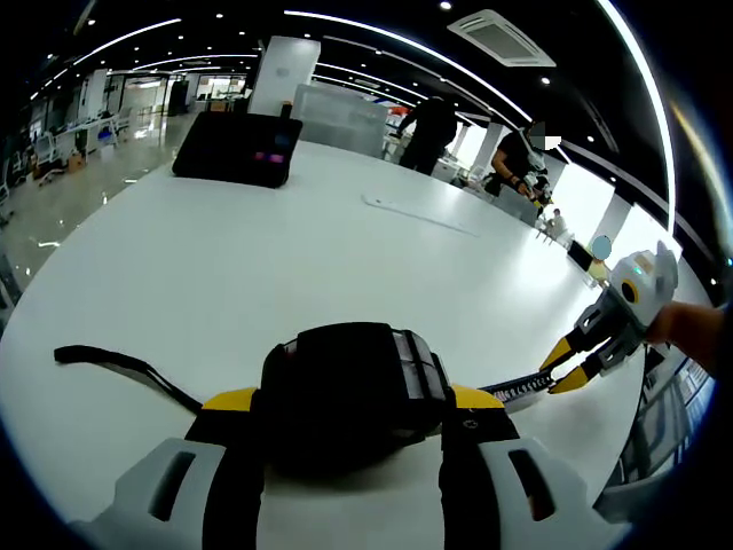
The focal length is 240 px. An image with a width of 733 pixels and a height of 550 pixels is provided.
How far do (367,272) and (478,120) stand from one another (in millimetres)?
7215

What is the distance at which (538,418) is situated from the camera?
6.74 inches

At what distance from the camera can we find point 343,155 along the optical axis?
826 millimetres

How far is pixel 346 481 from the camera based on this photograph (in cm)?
10.6

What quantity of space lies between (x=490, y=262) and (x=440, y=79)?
18.649 feet

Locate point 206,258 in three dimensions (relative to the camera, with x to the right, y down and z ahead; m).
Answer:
(-0.161, -0.022, 0.218)

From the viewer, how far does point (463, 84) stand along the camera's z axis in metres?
3.624

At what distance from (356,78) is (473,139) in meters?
3.494

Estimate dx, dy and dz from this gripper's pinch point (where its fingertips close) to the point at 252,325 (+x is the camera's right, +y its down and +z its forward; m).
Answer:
(-0.090, -0.021, 0.064)

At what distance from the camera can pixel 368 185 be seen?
581mm

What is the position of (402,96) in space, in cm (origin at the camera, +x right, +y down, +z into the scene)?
(113.6, -486.0, 506.6)

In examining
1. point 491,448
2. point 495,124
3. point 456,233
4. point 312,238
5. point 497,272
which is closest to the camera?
point 491,448

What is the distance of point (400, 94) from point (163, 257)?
22.897 feet

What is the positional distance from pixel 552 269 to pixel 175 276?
993mm

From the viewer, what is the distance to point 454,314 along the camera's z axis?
0.269 meters

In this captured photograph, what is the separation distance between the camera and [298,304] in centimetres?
21.3

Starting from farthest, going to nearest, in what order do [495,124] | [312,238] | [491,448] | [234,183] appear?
[495,124], [234,183], [312,238], [491,448]

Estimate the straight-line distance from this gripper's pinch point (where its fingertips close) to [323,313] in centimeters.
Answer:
10.9

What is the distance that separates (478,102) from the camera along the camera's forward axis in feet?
13.437

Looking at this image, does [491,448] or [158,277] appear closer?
[491,448]

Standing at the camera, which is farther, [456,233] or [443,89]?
[443,89]

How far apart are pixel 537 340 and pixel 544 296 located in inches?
8.64

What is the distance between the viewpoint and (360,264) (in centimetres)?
29.2

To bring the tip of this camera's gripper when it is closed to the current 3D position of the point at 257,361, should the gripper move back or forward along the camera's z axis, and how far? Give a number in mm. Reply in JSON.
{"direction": "forward", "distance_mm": 42}

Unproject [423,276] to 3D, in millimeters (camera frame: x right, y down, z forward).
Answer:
(83, -3, 313)

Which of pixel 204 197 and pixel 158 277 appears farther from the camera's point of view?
pixel 204 197

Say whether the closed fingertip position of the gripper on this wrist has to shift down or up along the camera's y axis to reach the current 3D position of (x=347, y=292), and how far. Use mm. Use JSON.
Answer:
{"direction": "up", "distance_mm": 45}
